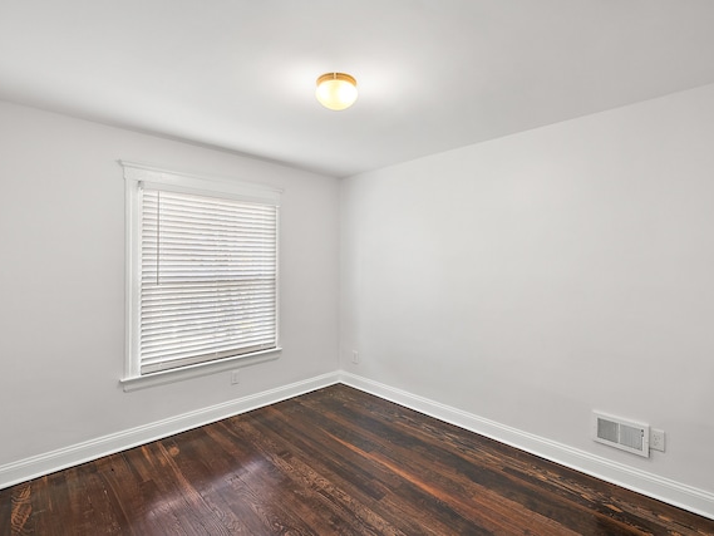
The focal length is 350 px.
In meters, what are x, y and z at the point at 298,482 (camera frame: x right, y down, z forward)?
(-0.39, 1.43, 2.37)

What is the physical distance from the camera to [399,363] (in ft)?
12.3

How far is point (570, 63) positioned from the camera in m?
1.86

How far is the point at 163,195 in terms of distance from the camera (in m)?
3.00

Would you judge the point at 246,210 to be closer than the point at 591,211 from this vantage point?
No

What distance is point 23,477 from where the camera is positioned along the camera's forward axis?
2.39m

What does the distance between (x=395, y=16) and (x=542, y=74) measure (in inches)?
38.7

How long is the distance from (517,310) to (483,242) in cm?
64

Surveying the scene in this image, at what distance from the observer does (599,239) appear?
2.44 meters

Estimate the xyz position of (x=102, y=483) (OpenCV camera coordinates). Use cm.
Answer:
(-168, 143, 237)

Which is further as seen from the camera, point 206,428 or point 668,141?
point 206,428

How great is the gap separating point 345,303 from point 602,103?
10.1ft

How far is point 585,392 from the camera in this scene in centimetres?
250

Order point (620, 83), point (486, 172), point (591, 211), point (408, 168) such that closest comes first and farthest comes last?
point (620, 83) < point (591, 211) < point (486, 172) < point (408, 168)

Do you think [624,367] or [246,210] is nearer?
[624,367]

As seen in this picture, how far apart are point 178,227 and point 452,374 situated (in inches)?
110

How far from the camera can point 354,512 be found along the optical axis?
2.08m

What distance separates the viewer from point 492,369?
118 inches

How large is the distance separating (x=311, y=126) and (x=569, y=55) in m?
1.71

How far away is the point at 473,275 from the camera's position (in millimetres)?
3136

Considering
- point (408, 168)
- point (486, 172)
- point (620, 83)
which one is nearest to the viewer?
point (620, 83)

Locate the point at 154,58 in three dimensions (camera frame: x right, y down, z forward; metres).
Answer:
(-1.05, -1.09, 1.86)

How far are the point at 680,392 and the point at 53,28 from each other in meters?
3.88
